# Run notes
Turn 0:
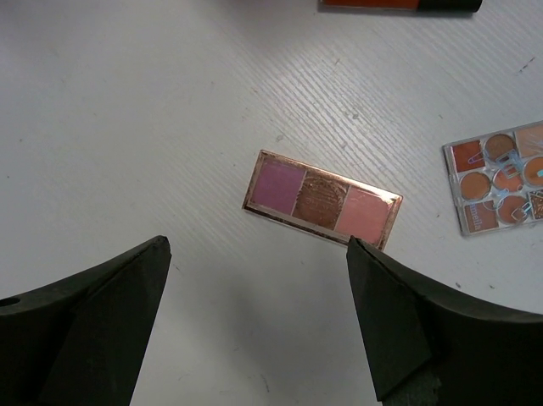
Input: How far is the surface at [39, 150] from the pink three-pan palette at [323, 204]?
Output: They're about 23.8 cm apart.
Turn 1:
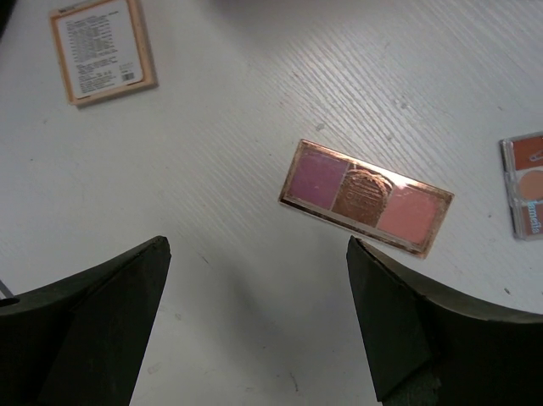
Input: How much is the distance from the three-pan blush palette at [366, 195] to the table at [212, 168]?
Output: Around 11.1 cm.
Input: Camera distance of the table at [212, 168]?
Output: 24.5 cm from the camera.
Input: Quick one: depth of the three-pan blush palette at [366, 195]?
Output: Approximately 22.4 cm.
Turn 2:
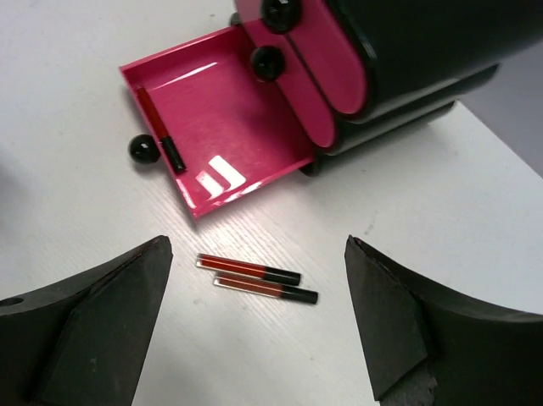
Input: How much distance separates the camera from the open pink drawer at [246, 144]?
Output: 35.8 cm from the camera.
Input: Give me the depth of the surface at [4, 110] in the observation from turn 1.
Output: 27.1 cm from the camera.
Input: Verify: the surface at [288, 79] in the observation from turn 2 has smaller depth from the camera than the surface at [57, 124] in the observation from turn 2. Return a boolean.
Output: true
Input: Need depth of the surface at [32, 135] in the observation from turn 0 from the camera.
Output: It's about 27.5 cm away.
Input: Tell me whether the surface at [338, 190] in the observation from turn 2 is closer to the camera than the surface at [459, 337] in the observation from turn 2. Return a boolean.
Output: false
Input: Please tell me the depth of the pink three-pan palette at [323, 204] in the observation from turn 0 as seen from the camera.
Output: Estimated at 24.0 cm.
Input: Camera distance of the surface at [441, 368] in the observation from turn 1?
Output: Estimated at 6.9 cm.
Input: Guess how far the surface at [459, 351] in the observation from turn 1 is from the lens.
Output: 6.2 cm from the camera.
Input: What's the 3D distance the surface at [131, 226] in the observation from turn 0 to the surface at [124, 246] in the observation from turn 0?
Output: That's roughly 1.7 cm.
